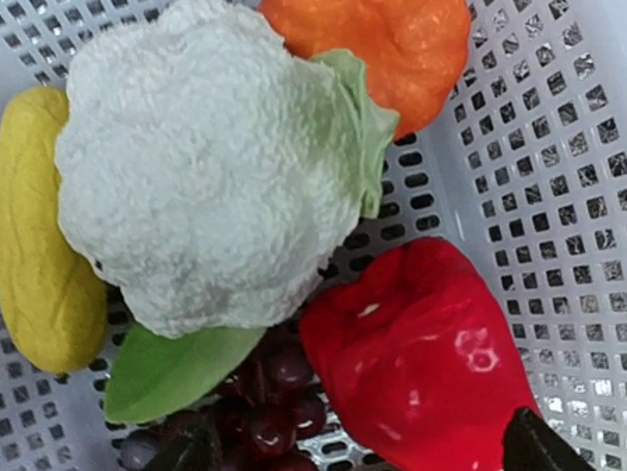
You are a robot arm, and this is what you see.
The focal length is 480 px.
Q1. Reading the photo as a north-up map, which of the cauliflower or the red pepper @ (x=409, y=345) would you reach first when walking in from its southern edge? Format: JSON
A1. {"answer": "the red pepper"}

Q2. With col = int(2 * x / width), which index would the cauliflower get, column 0 or column 1? Format: JSON
A2. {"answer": "column 0"}

Q3. To slide the cauliflower away from the centre of the photo, which side of it should you push on, left or right? Format: JSON
A3. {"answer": "right"}

Q4. If you spun the picture half a turn, which of the cauliflower or the red pepper @ (x=409, y=345) would sit higher in the frame? Format: JSON
A4. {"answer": "the red pepper"}

